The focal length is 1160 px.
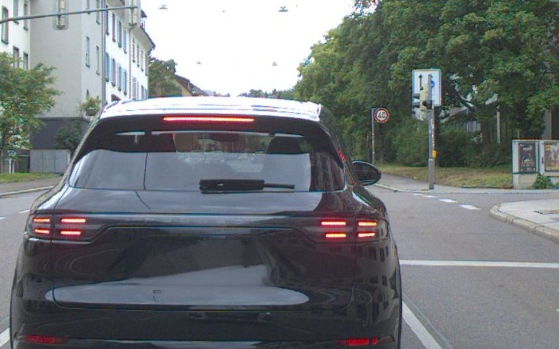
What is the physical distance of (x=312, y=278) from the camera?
529 centimetres

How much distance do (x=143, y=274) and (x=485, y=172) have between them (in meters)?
39.0

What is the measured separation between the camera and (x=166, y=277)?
210 inches

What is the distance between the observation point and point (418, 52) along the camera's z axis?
4403cm

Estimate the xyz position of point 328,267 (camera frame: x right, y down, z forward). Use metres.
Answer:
(0.22, 0.40, 5.25)

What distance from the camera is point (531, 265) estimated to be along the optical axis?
13643 mm

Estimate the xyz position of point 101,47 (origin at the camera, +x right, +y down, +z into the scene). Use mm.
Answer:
(-11644, -7926, 76251)

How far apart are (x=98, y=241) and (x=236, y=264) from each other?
64 centimetres

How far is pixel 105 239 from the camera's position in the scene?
17.6ft

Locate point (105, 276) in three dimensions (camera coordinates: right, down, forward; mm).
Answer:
(-792, 442, 5344)

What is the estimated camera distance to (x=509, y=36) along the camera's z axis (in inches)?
1582

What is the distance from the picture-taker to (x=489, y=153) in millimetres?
51650

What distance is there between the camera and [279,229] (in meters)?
5.31

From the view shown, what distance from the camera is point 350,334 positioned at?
17.7 feet
